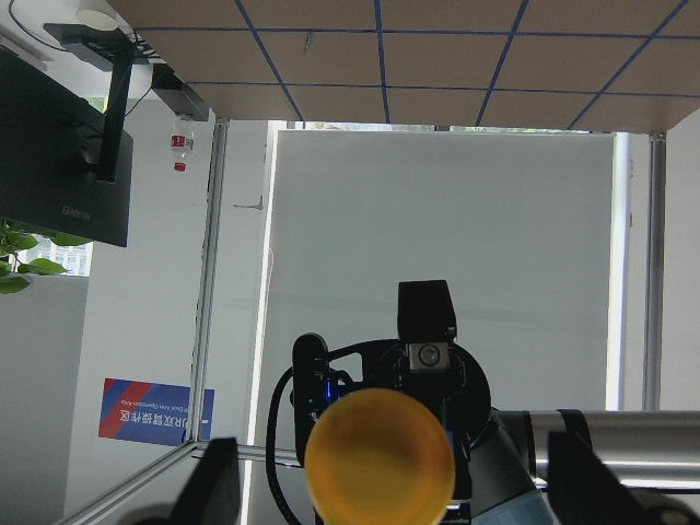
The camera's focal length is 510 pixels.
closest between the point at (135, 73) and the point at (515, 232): point at (135, 73)
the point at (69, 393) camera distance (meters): 2.66
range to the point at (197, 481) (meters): 0.12
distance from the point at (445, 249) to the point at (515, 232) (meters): 0.34
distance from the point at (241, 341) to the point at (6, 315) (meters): 1.35
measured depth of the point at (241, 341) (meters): 2.54
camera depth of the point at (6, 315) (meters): 2.75
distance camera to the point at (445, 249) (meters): 2.49
